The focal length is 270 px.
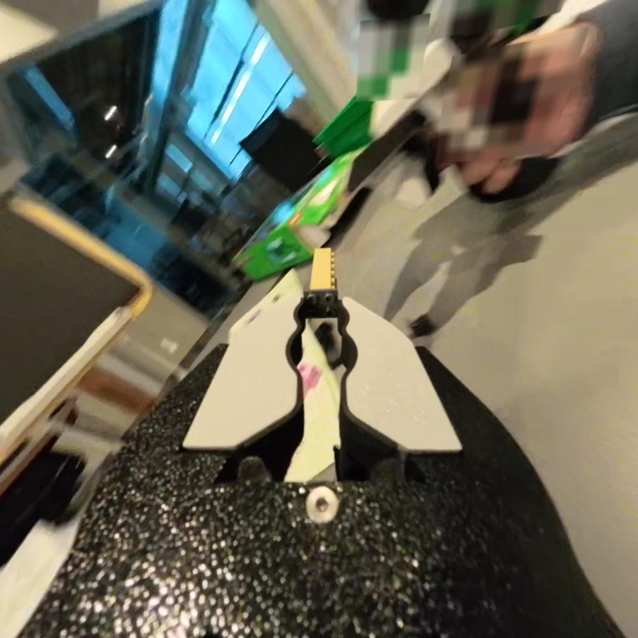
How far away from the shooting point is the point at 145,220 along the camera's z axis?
3.53m

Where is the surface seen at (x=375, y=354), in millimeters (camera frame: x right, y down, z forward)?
(20, 12, 92)

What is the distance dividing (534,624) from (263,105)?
18.439 feet

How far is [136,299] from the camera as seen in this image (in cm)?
41.7

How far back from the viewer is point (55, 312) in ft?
1.21

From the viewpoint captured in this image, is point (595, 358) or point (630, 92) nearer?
point (595, 358)

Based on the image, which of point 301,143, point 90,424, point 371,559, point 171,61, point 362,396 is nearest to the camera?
point 371,559

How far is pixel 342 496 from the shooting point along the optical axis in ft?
0.17

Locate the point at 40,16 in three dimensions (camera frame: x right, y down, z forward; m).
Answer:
(-1.994, -2.165, 1.918)

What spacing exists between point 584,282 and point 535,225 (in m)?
0.07

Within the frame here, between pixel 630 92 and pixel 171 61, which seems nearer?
pixel 630 92

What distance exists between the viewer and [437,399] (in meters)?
0.07

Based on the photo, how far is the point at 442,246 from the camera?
0.847 feet

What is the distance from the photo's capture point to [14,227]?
1.234 ft

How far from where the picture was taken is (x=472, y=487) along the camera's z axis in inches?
2.21

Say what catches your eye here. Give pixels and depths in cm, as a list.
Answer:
- green box [293, 238]: 47.0 cm

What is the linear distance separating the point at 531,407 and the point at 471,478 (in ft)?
0.34

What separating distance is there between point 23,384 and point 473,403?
0.50 meters
